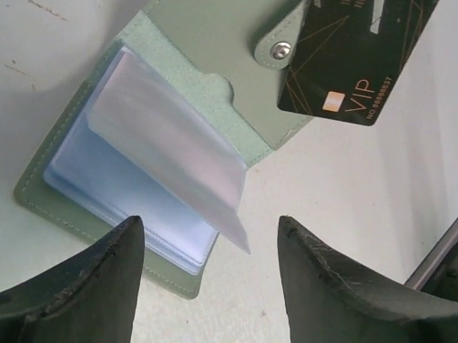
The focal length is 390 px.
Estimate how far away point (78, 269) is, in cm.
9.3
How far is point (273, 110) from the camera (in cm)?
21.1
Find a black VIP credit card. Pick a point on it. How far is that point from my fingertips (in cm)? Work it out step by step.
Where the fingertips would meet: pixel (210, 225), depth ≈ 14.9 cm
Black VIP credit card: pixel (366, 22), depth ≈ 17.5 cm
Ahead = object depth - fingertip depth = 17.5 - 14.9 = 2.6 cm
Right of the fingertips ≈ 7.0 cm
Down from the fingertips ≈ -8.8 cm
Total distance = √(ahead² + right² + down²) = √(2.6² + 7.0² + (-8.8)²) = 11.5 cm
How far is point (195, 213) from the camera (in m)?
0.210
